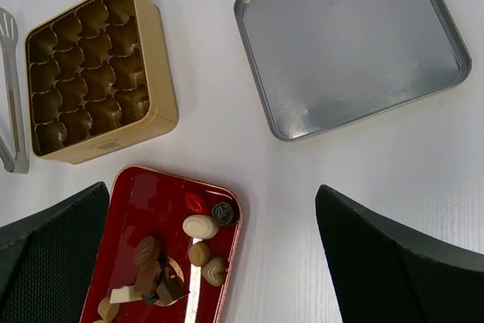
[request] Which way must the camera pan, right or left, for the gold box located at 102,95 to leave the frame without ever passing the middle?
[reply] right
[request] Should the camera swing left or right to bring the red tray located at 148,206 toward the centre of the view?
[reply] left
